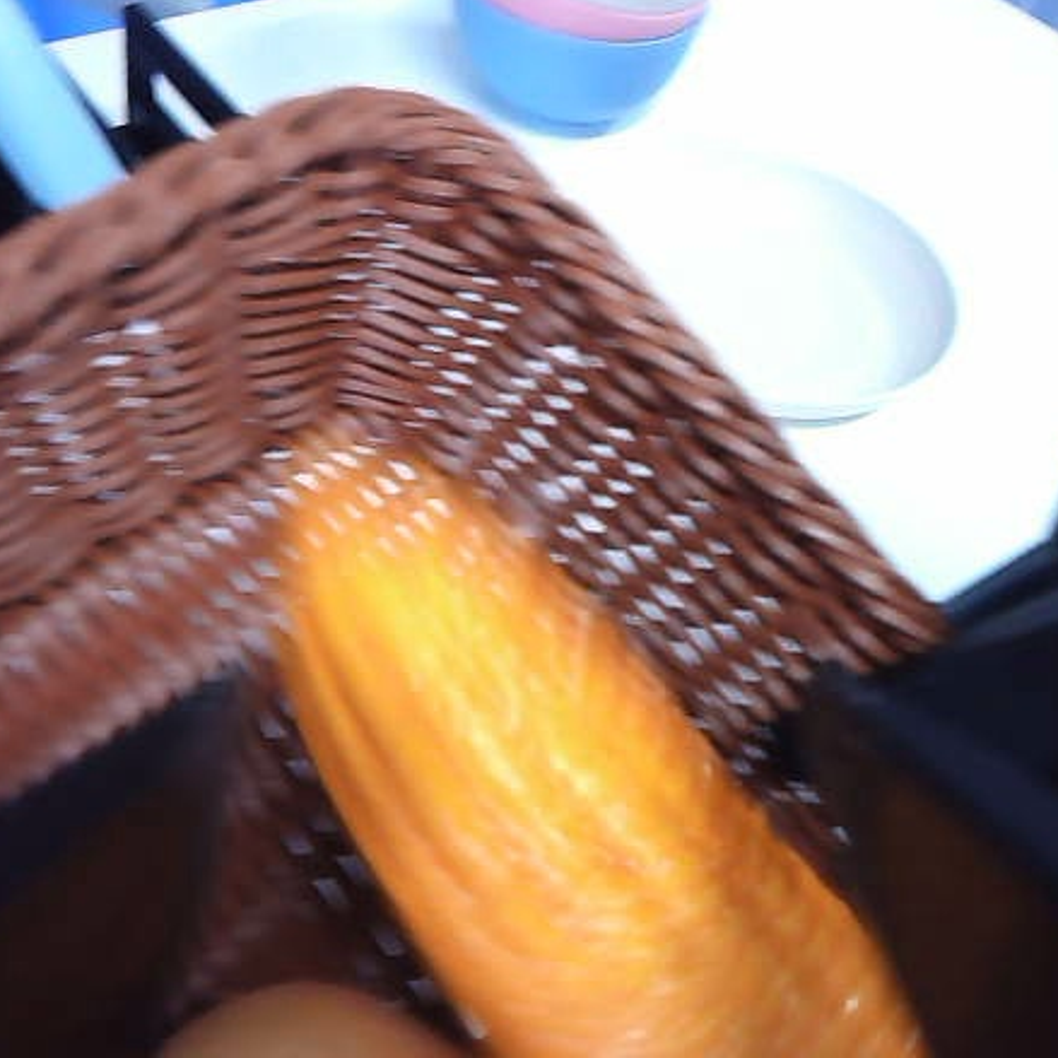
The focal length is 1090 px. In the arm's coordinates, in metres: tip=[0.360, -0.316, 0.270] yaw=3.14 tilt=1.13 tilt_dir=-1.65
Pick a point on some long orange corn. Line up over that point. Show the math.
Long orange corn: pixel (567, 847)
Going straight down, the gripper lands at: (457, 971)
Error right in the picture ≈ 0.019 m
Error up in the picture ≈ 0.020 m
Picture right, in the arm's axes = (cos(yaw), sin(yaw)) = (cos(3.14), sin(3.14)) = (-1.000, 0.002)
Picture up, in the arm's axes = (-sin(yaw), cos(yaw)) = (-0.002, -1.000)
Move = error right × picture right + error up × picture up = 0.019 × (-1.000, 0.002) + 0.020 × (-0.002, -1.000) = (-0.019, -0.020) m
Target = tip + move = (0.360, -0.316) + (-0.019, -0.020) = (0.341, -0.336) m
Distance to move = √((-0.019)² + (-0.020)²) = 0.028 m
Lined up already (within 0.02 m)? 0.028 ≥ 0.02, so no
